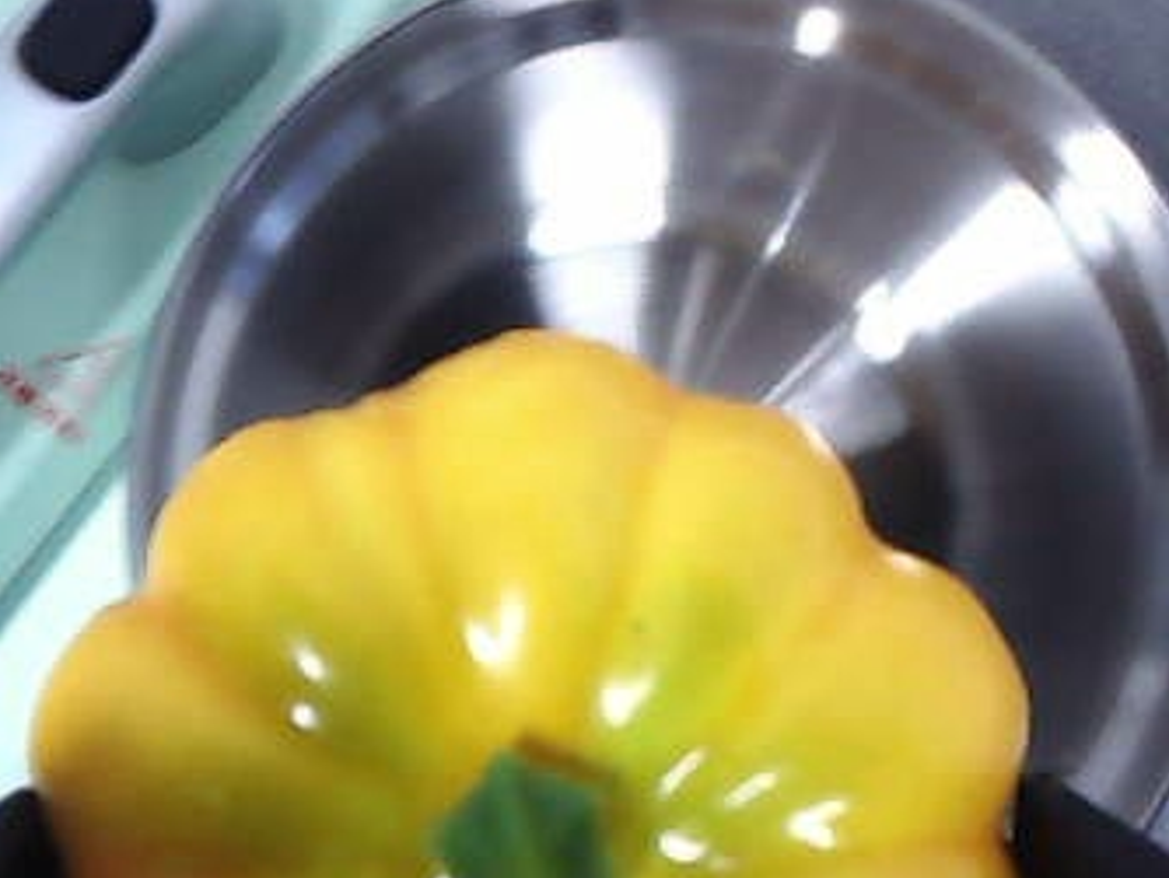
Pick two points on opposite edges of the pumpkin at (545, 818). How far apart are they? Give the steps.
True span ≈ 6.6 cm
Endpoints: (54, 818), (1002, 818)
Span in pixels = 1002 - 54 = 948 px
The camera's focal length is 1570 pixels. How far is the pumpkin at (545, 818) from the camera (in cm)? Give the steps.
Distance = focal length × true span / span in pixels = 1570 × 6.6 / 948 = 10.9 cm
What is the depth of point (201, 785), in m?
0.107
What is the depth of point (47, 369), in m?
0.274
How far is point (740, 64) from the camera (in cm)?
22.8
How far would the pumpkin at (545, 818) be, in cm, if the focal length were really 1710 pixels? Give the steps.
Distance = focal length × true span / span in pixels = 1710 × 6.6 / 948 = 11.9 cm
